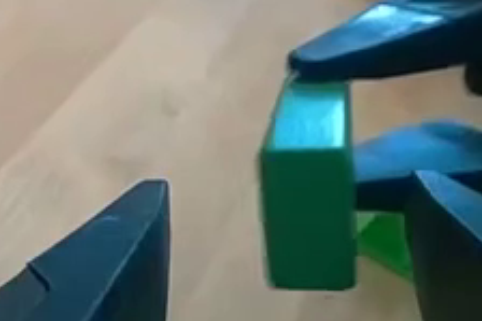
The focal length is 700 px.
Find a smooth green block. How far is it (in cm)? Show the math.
Location: (304, 154)
Opposite edges: (261, 186), (354, 184)
Apparent size = √((354 − 261)² + (186 − 184)²) = 93 px
Actual size ≈ 1.4 cm
Depth = focal length × actual size ÷ apparent size = 700 × 1.4 ÷ 93 = 10.5 cm
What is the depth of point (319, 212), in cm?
11.0
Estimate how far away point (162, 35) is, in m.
0.394
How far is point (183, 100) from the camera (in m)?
0.368
